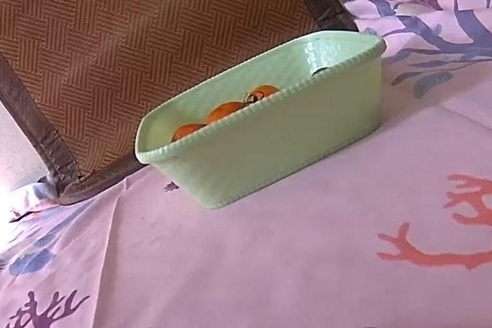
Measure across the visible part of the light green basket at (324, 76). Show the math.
Actual span ≈ 14.8 cm
Opposite edges: (160, 170), (380, 62)
Apparent span = √((380 - 160)² + (170 - 62)²) = 245 px
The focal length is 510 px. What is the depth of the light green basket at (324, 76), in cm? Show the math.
Distance from the camera = focal length × actual span / apparent span = 510 × 14.8 / 245 = 30.8 cm
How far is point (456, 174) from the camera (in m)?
0.239
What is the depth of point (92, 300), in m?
0.289
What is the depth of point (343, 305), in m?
0.201
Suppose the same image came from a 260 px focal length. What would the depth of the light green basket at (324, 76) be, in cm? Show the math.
Distance from the camera = focal length × actual span / apparent span = 260 × 14.8 / 245 = 15.7 cm
